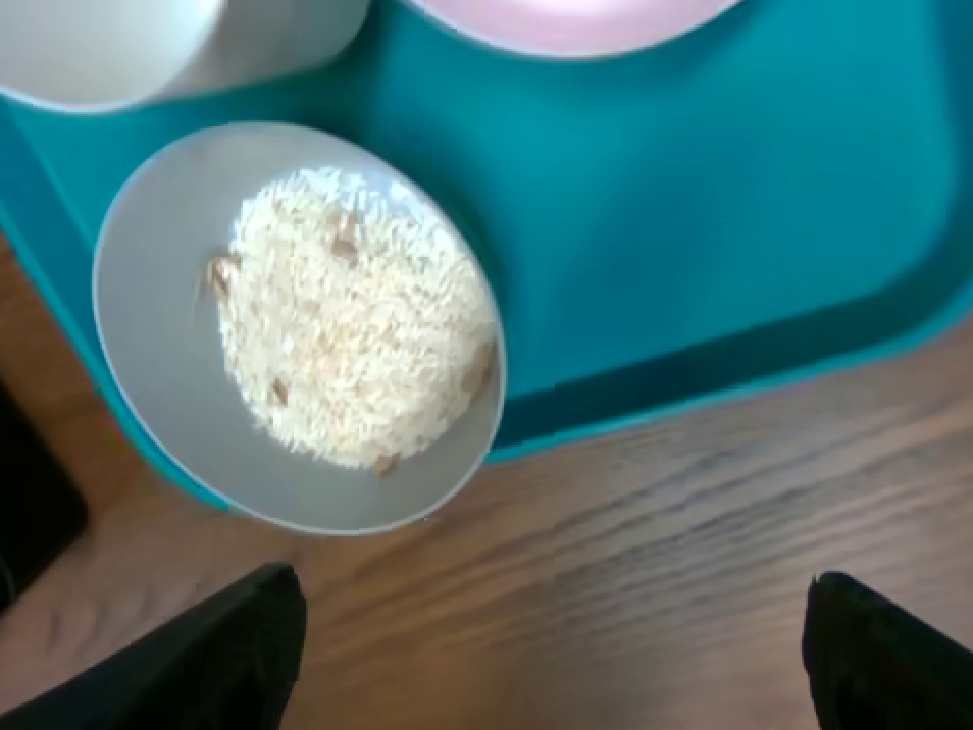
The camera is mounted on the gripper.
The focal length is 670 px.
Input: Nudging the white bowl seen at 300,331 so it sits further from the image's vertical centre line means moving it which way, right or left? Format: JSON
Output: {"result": "left"}
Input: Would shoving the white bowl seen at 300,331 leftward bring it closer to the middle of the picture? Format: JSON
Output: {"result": "no"}
